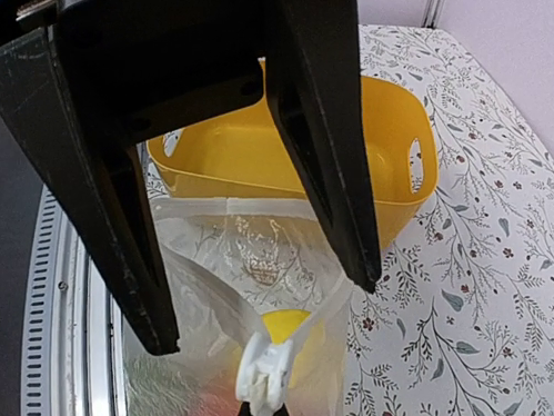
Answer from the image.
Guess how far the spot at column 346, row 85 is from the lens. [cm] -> Around 7.7 centimetres.
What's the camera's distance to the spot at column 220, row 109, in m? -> It's about 0.130 metres away.
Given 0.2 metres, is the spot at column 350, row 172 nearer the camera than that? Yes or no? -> Yes.
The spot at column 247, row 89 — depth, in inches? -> Roughly 4.9 inches from the viewpoint.
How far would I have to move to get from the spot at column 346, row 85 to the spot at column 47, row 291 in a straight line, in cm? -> Estimated: 43.8 centimetres.
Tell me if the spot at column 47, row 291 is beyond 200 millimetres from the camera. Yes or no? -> Yes.
